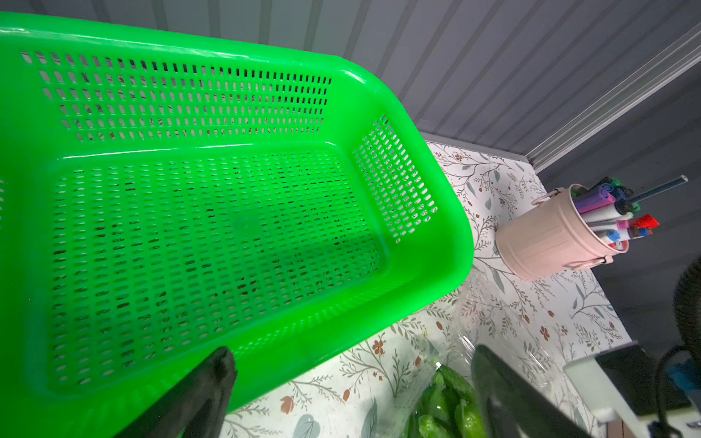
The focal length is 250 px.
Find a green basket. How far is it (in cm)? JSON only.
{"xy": [451, 227], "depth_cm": 23.9}
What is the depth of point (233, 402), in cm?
12.5
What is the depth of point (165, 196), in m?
0.236
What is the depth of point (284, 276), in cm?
24.5
